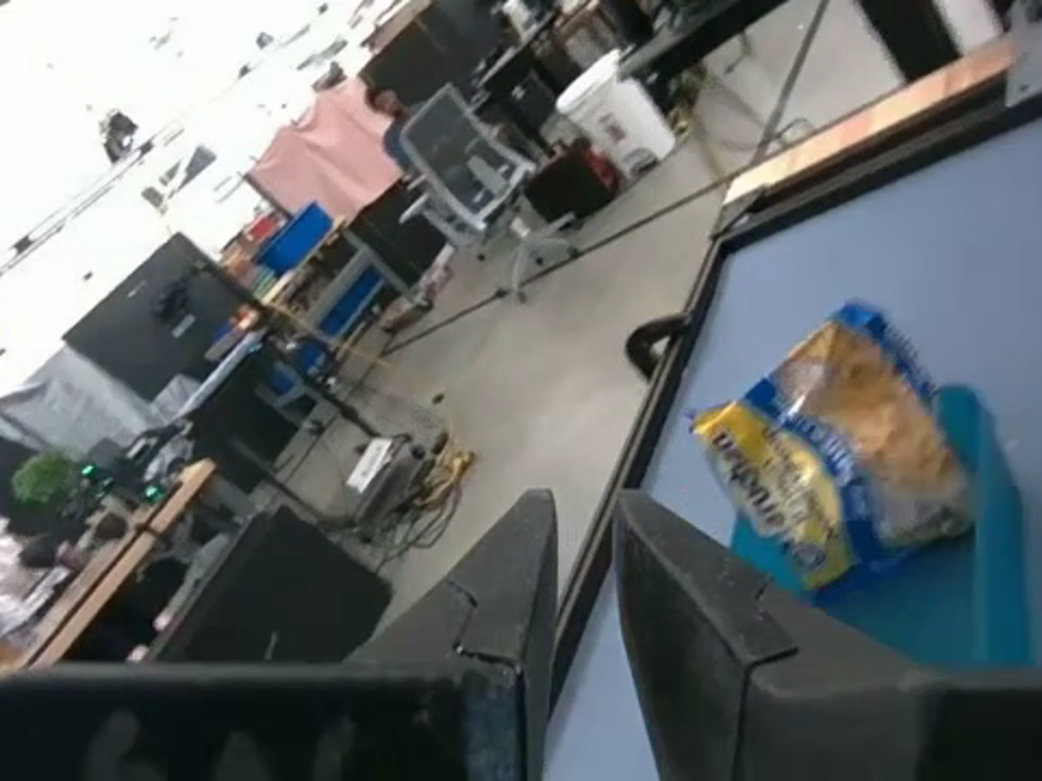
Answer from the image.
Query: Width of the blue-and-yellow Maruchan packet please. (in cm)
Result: Roughly 11.1 cm
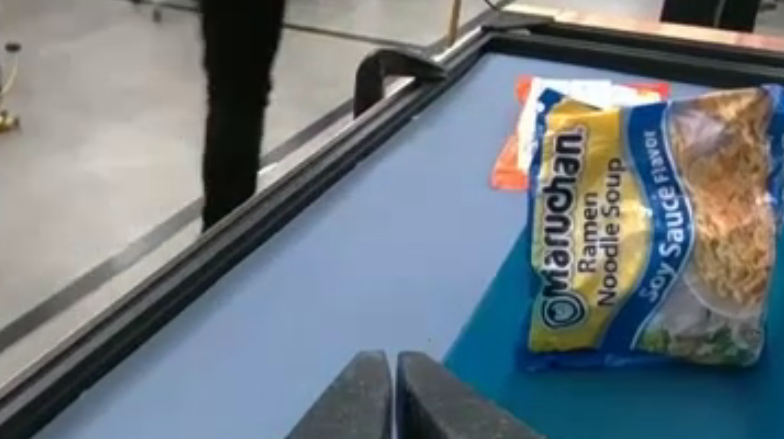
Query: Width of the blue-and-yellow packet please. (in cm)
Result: Roughly 11.1 cm
